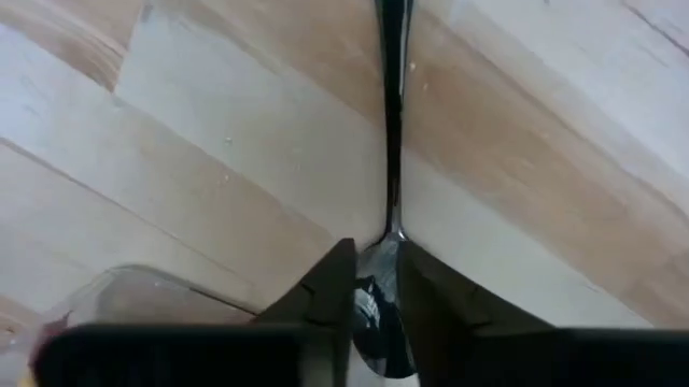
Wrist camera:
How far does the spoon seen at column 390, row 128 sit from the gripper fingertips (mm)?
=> From the fingertips, the distance to the spoon seen at column 390, row 128 comes to 41 mm.
